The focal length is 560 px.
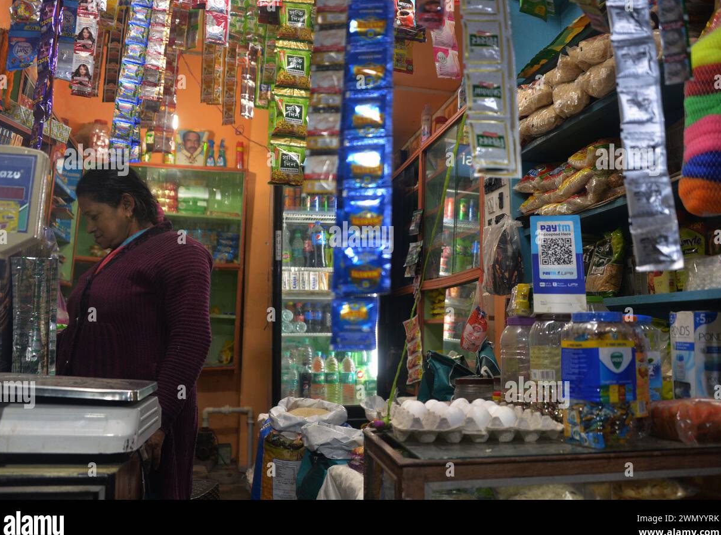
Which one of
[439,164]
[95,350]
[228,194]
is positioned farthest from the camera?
[228,194]

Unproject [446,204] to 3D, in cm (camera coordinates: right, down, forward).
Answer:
(72, -53, 474)

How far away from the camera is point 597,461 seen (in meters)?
1.14

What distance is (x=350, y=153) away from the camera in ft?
3.62

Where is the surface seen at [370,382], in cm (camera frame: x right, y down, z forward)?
(9, 113, 557)

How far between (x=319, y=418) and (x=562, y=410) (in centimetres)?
201

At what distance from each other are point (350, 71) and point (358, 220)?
327mm

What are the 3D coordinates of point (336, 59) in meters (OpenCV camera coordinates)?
(-0.05, -0.43, 1.18)

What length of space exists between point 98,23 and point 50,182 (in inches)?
52.8

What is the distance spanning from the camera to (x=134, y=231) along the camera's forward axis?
90.5 inches

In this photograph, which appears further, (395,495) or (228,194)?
(228,194)

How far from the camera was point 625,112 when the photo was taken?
1.02 metres

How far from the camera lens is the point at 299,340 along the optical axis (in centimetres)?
558

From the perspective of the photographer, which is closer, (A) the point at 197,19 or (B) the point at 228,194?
(A) the point at 197,19

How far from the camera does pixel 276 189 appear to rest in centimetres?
524

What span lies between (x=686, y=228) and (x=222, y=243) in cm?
439

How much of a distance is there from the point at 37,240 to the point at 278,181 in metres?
2.18

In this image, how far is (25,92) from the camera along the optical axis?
3550 mm

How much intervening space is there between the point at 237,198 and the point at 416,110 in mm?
2051

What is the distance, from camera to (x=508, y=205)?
127 inches

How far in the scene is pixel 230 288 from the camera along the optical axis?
599cm

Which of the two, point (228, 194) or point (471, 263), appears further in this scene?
point (228, 194)
